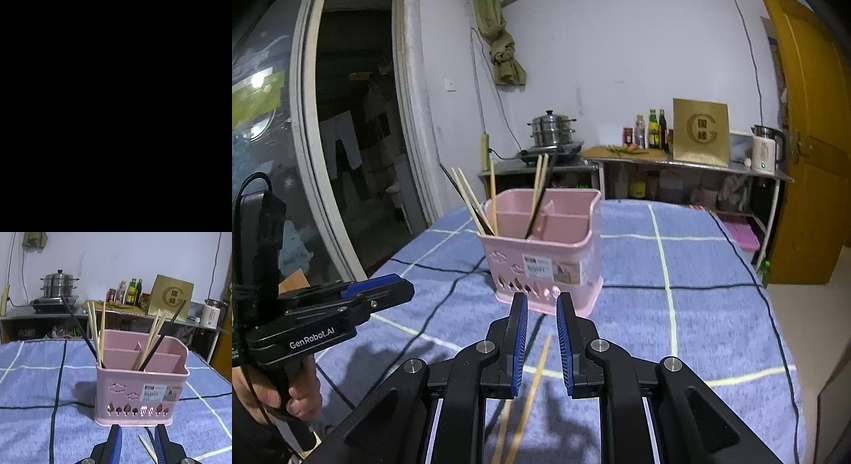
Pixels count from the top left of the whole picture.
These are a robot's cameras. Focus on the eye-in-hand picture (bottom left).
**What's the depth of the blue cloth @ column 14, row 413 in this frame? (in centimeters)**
roughly 27.1cm

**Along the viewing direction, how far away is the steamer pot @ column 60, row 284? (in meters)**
roughly 1.214m

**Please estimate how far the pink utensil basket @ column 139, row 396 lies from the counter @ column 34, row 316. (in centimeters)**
roughly 109.3cm

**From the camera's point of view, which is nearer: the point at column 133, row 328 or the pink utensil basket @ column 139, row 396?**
the pink utensil basket @ column 139, row 396

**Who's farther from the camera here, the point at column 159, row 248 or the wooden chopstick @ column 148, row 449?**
the point at column 159, row 248

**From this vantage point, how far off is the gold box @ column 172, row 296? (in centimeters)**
roughly 117.2cm

